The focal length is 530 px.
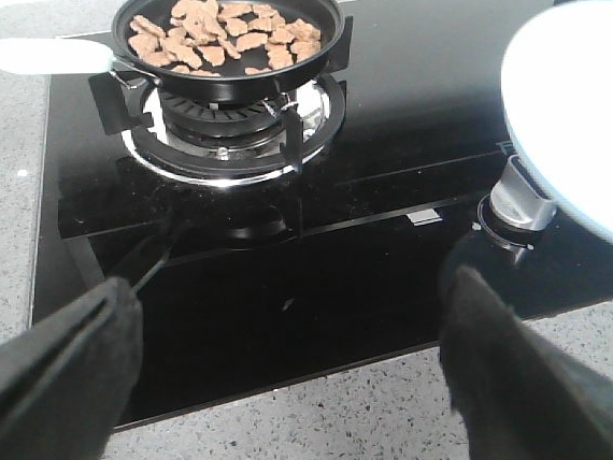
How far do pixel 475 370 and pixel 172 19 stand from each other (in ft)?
1.265

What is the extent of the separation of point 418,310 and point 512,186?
105mm

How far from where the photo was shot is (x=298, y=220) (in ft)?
1.191

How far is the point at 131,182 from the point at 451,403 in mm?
263

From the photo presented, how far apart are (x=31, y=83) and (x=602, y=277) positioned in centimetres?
48.7

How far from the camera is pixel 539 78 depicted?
308 millimetres

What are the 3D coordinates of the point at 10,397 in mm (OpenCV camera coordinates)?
(-37, 21, 67)

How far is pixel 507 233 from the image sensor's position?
350 mm

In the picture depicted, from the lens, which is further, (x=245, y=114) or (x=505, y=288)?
(x=245, y=114)

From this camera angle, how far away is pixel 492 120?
43.4 cm

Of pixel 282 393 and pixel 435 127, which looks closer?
pixel 282 393

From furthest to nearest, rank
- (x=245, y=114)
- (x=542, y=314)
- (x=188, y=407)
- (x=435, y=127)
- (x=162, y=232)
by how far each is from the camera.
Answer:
(x=435, y=127) → (x=245, y=114) → (x=162, y=232) → (x=542, y=314) → (x=188, y=407)

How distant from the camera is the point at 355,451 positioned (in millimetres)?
267

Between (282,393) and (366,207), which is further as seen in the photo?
(366,207)

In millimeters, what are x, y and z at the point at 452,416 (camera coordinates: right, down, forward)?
(75, 96, 279)

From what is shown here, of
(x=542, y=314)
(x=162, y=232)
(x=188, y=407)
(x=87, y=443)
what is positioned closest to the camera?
(x=87, y=443)

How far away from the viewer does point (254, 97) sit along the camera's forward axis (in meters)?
0.340

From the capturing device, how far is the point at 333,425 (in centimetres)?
27.5

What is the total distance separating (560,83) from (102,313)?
301 millimetres

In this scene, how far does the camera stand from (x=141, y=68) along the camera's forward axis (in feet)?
1.101

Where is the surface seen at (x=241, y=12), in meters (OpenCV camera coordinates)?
(-0.053, -0.177, 0.422)

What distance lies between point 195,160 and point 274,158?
5.7 cm

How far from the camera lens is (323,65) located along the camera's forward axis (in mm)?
357
